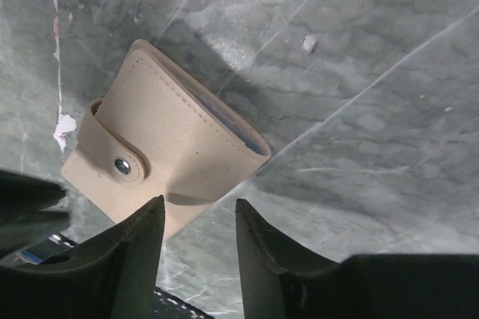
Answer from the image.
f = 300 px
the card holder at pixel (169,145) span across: 7.7 centimetres
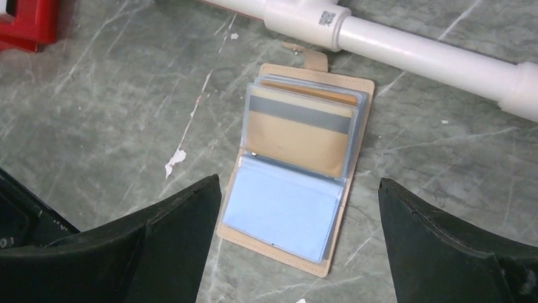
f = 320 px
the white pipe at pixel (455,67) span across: 2.4 centimetres
